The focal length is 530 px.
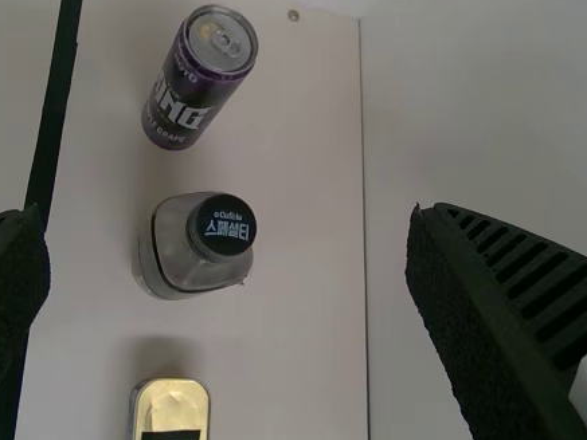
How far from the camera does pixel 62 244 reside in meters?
0.423

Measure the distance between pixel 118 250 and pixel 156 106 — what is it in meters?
0.125

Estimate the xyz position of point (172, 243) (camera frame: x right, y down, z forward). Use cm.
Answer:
(-7.6, 1.5, 33.1)

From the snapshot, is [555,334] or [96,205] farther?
[96,205]

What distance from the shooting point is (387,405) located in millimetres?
490

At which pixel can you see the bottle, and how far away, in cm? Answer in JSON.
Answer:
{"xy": [173, 256], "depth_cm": 33.2}

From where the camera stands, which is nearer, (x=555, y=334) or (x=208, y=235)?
(x=555, y=334)

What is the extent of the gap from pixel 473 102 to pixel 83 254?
0.342m

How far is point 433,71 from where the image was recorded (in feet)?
1.575

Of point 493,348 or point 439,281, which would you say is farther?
point 439,281

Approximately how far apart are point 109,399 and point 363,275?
262mm

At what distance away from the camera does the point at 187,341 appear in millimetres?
450

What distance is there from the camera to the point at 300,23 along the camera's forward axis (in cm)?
57.5

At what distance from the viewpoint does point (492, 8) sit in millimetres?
422

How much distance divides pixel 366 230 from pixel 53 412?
0.328 metres

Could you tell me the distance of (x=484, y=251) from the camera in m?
0.096

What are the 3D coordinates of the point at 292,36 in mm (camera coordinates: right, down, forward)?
(-2, -201, 567)

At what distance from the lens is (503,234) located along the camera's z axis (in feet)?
0.324
